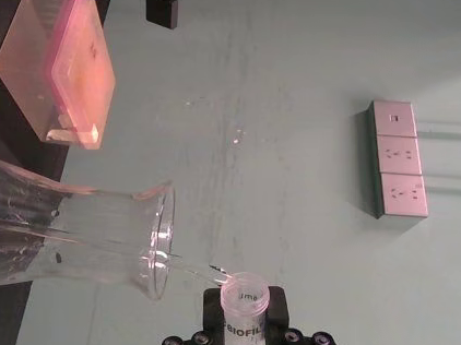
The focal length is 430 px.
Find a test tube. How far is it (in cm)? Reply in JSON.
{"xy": [244, 292], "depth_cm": 15.0}
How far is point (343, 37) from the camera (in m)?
1.017
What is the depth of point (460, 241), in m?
0.817
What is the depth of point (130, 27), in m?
0.989
